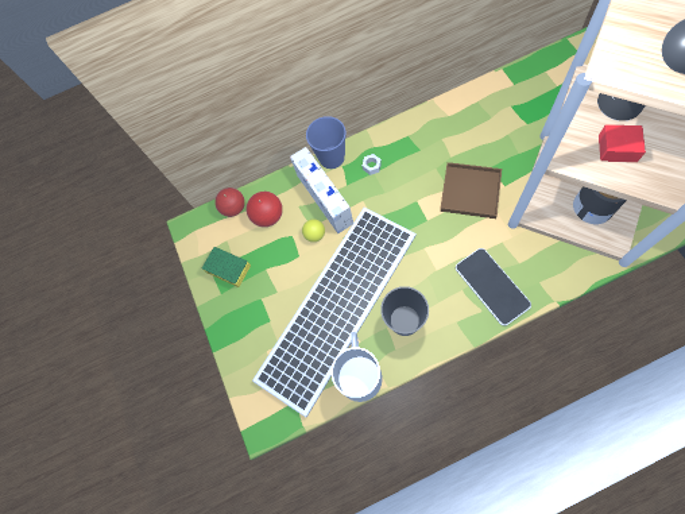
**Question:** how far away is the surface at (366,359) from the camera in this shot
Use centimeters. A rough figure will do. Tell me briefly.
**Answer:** Estimated at 105 cm.

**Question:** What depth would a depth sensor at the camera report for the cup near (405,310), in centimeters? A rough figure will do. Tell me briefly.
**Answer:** About 108 cm.

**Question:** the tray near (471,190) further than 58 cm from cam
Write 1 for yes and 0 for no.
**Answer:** 1

